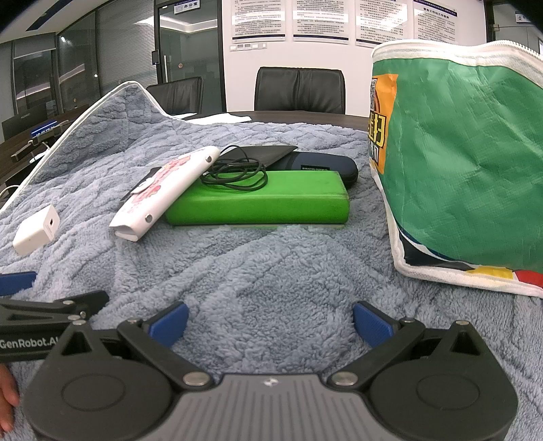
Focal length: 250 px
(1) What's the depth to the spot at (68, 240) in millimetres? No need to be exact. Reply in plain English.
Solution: Around 185 mm.
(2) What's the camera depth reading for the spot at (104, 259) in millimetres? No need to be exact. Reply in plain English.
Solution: Estimated at 166 mm.
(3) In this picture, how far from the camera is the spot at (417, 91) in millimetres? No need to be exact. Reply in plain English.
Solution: Around 119 mm.
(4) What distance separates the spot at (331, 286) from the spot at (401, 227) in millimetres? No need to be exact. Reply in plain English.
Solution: Somewhere around 58 mm.
